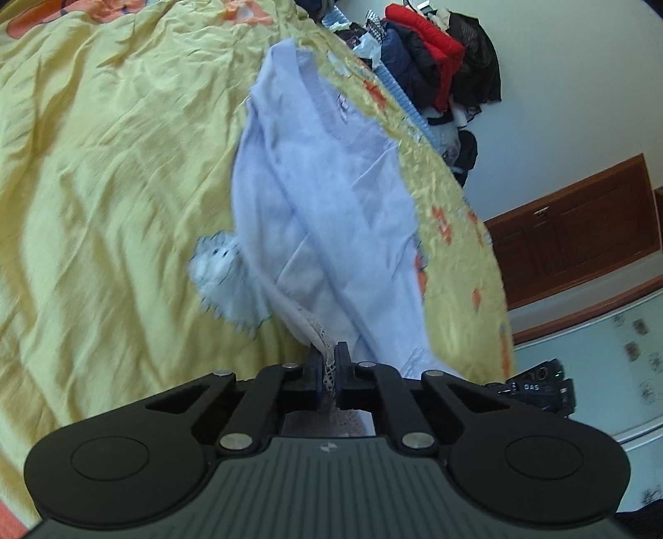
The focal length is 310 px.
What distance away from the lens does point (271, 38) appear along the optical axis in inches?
13.01

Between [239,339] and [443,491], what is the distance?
6.49 inches

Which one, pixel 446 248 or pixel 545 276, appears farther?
pixel 545 276

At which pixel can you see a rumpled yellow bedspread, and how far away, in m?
(108, 174), 0.144 m

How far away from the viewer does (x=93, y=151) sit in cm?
13.8

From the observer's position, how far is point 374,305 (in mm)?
314

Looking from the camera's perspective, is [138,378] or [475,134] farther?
[475,134]

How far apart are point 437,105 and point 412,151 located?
1.30m

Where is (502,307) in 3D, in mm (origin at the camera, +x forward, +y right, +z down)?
(922, 589, 109)

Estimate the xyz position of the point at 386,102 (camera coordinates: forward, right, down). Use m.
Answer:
(0.675, 0.145, -0.428)

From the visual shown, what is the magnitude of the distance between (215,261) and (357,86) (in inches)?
20.53

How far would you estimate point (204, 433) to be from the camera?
6.6 cm

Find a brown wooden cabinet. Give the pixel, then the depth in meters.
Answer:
[576, 224], 1.946 meters

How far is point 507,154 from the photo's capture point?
197.3 centimetres

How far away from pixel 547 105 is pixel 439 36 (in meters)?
1.09

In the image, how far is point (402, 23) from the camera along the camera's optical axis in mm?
1309

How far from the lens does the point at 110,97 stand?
155 mm

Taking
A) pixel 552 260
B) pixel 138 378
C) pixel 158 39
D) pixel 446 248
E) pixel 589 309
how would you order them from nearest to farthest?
pixel 138 378, pixel 158 39, pixel 446 248, pixel 589 309, pixel 552 260

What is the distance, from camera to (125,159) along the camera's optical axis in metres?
0.15
